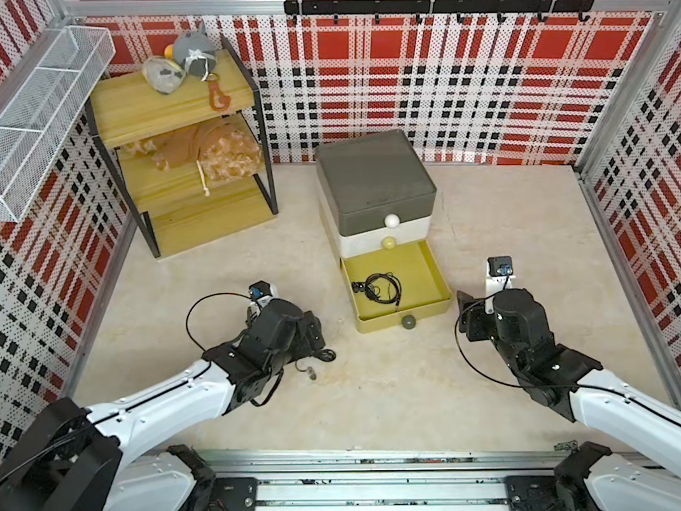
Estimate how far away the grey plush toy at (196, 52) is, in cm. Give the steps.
Endpoints: (183, 32), (210, 72)
Real size ≈ 9.0 cm
Apparent size = √((210 − 183)² + (72 − 32)²) = 48 px
Focal length ≈ 470 px
Distance = focal length × real size / apparent size = 470 × 9.0 / 48 = 88.1 cm
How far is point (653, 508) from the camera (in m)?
0.546
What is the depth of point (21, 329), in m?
0.811
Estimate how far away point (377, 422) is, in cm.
83.5
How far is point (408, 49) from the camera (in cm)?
103.2
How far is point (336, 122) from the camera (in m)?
1.198
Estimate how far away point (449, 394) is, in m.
0.873
